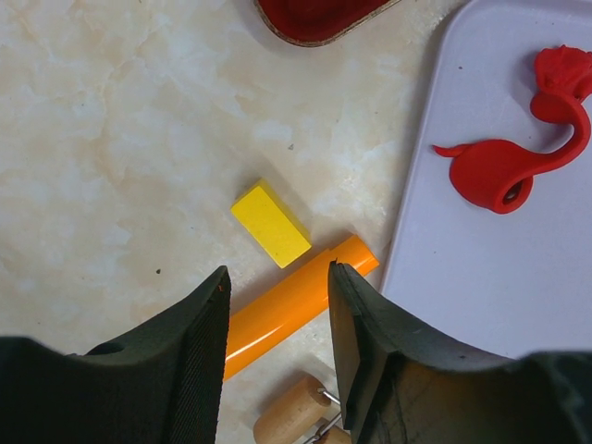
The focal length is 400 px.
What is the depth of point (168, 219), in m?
0.271
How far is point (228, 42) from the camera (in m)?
0.238
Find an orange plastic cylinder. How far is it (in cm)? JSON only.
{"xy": [293, 302], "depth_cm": 25.1}
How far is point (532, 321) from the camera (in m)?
0.278
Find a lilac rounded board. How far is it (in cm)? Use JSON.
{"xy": [544, 277], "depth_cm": 26.9}
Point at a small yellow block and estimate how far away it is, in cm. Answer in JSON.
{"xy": [260, 210], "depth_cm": 24.0}
